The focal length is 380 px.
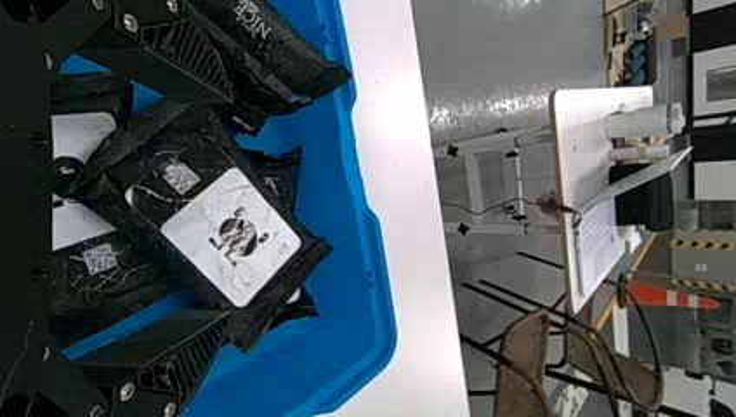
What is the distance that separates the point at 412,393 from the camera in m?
0.44

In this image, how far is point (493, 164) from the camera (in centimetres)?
209.4

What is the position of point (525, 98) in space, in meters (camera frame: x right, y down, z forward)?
(1.021, -0.711, 2.441)

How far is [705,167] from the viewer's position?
7.47 m

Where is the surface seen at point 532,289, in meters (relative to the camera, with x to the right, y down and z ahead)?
(1.114, 0.561, 2.550)

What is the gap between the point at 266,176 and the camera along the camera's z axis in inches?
10.95

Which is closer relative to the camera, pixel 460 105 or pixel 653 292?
pixel 460 105

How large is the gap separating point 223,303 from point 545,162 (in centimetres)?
289.1

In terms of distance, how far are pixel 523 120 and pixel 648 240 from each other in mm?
4482

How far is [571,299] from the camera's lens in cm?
101.0

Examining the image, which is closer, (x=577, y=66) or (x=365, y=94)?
(x=365, y=94)

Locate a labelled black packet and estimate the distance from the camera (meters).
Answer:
[235,235], 0.215 meters

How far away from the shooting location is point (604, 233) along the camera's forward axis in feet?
3.79

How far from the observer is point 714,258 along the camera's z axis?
629.2 centimetres

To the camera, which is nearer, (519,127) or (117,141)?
(117,141)

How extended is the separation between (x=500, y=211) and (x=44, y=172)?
2271 millimetres

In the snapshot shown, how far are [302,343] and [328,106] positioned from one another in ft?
0.62

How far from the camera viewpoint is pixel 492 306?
214.9 cm
